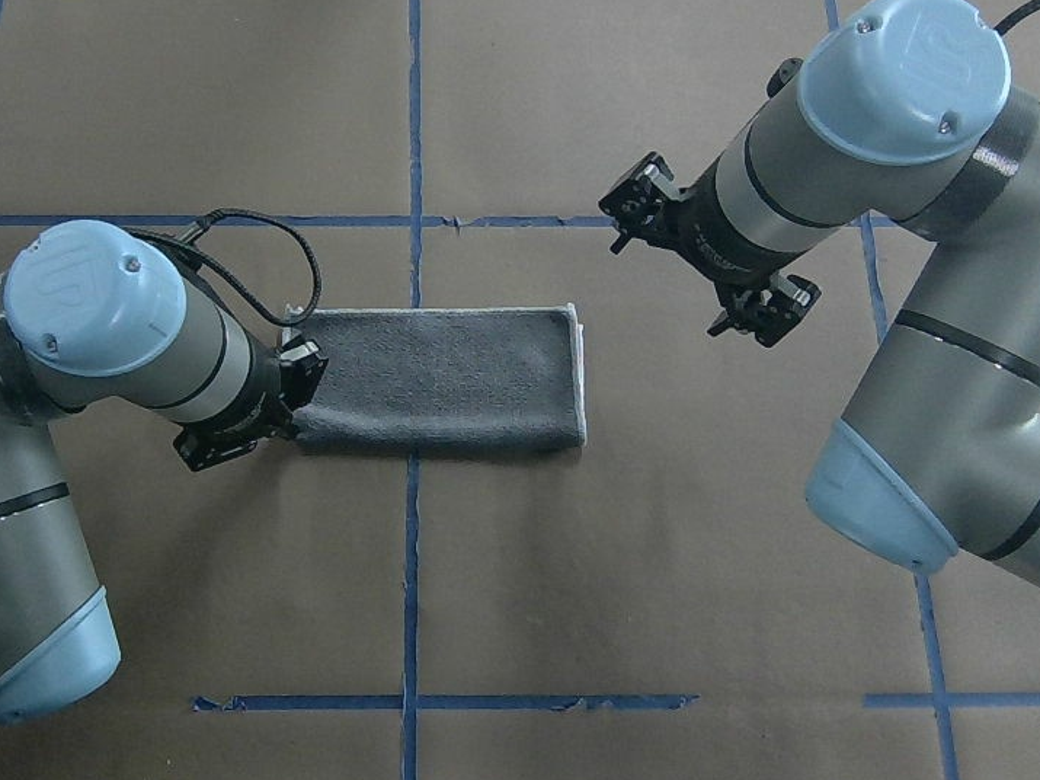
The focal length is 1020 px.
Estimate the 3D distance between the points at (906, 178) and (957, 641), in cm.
47.0
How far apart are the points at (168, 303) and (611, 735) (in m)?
0.469
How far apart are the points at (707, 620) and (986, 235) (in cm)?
41.3
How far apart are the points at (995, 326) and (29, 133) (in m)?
0.801
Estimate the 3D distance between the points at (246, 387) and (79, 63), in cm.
47.8
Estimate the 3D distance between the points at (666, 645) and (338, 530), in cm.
26.6
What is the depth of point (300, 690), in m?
0.759
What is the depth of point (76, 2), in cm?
97.4
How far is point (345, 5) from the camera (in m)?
0.979
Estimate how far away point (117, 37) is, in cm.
96.3
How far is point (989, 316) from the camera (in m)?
0.462
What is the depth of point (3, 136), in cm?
92.7
